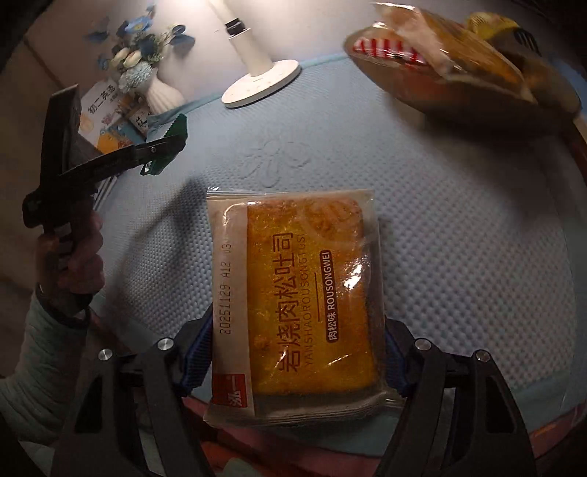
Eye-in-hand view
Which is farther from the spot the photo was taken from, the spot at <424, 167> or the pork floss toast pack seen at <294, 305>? The spot at <424, 167>
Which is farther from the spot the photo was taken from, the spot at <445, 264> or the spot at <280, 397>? The spot at <445, 264>
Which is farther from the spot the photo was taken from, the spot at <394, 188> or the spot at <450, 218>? The spot at <394, 188>
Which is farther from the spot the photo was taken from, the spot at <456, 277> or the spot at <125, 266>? The spot at <125, 266>
